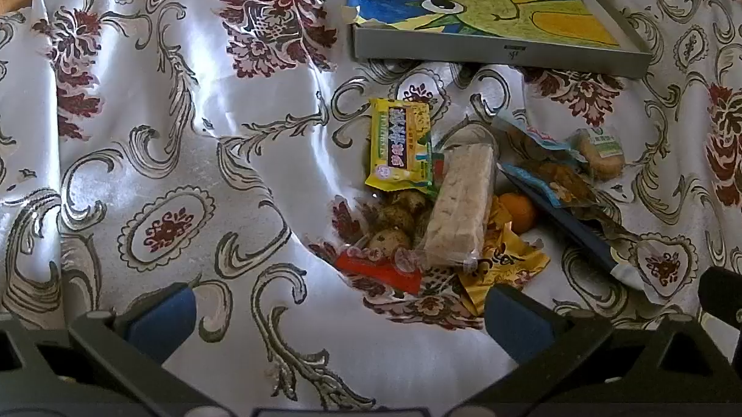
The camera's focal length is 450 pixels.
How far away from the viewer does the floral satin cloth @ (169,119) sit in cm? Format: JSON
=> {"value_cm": 35.6}
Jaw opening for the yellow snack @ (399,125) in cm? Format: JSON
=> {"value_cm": 5.1}
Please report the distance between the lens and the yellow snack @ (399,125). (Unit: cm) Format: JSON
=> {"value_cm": 39.3}
